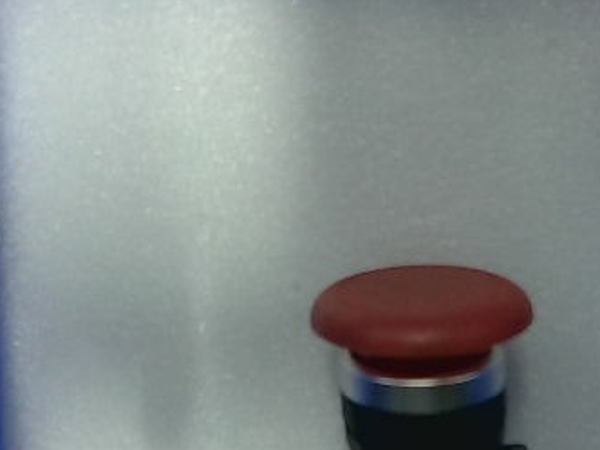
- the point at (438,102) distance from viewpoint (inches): 7
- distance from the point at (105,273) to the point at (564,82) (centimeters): 10
